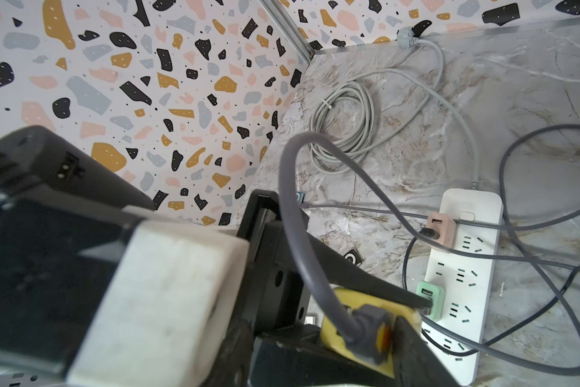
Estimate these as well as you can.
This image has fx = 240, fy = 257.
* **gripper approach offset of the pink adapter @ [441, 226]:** 192 mm
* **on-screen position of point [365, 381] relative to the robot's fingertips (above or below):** below
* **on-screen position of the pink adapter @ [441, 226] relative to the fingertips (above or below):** above
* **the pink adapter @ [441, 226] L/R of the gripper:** right
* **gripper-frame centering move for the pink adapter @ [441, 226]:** right 150 mm, down 81 mm
